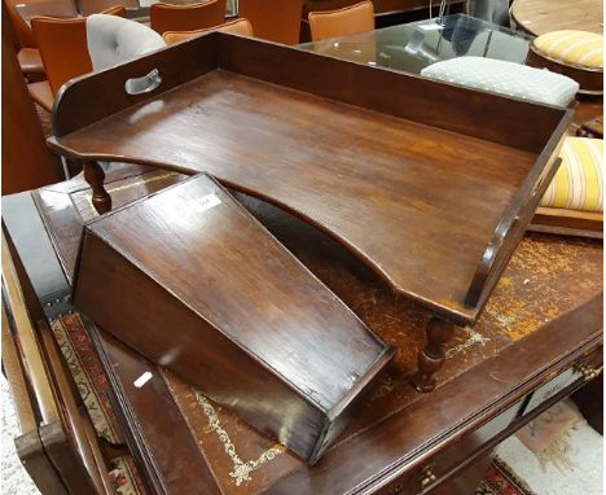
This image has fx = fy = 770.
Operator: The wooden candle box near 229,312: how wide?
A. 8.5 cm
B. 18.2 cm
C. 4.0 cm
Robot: B
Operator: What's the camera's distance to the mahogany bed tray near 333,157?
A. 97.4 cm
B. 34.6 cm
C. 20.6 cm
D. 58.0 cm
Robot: A
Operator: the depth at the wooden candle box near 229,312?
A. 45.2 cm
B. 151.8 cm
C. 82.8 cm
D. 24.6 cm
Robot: C
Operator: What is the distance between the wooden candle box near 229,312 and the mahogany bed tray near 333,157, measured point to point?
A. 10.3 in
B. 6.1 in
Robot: A
